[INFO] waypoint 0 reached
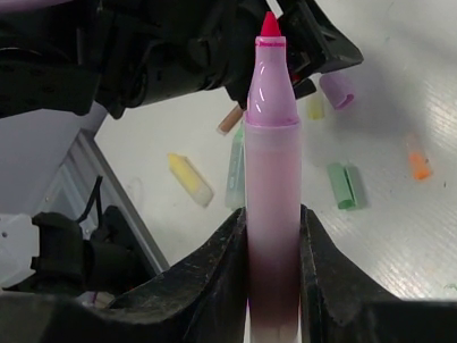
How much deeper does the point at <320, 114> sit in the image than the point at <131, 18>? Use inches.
by 8.0 inches
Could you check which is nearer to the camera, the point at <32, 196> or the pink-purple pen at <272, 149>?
The closer one is the pink-purple pen at <272, 149>.
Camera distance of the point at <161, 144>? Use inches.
The depth is 24.9 inches.
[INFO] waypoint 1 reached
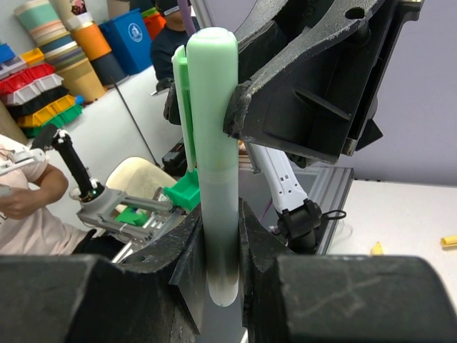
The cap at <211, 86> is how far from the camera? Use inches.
Looks like 3.0 inches.
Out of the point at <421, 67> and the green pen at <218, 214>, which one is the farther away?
The point at <421, 67> is further.
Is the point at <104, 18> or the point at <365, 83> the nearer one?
I'd say the point at <365, 83>.
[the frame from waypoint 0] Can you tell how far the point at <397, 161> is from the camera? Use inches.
It's roughly 14.8 inches from the lens.
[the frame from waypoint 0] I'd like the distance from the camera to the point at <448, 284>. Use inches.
The depth is 12.7 inches.
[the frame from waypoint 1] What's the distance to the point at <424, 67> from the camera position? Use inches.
Its depth is about 22.5 inches.
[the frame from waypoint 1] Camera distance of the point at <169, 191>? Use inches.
About 36.0 inches from the camera.
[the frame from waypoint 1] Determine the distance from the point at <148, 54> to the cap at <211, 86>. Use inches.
About 110.1 inches, straight-line.
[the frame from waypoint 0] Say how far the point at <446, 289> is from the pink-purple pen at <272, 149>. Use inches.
I get 11.2 inches.
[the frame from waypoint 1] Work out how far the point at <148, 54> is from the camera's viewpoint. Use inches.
About 100.5 inches.
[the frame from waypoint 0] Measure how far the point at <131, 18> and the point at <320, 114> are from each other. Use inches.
They're about 9.8 inches apart.
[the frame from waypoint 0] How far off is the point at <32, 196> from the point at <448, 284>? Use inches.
It comes to 28.5 inches.
